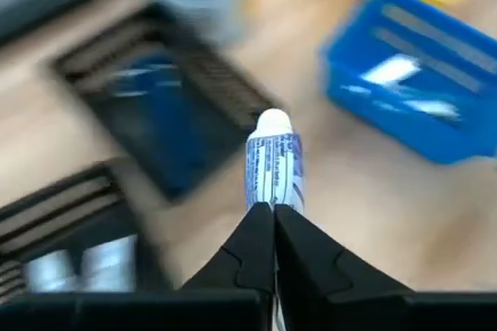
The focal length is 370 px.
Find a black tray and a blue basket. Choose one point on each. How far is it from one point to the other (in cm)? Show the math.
Black tray: pixel (225, 101), depth ≈ 31.0 cm
Blue basket: pixel (476, 72), depth ≈ 33.4 cm
Gap across the image ≈ 23.2 cm
Depth gap = 33.4 - 31.0 = 2.4 cm
Straight-line distance = √(gap across the image² + depth gap²) = √(23.2² + 2.4²) = 23.3 cm
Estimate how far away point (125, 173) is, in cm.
29.8
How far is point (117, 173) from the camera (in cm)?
24.4
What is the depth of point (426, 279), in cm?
28.2
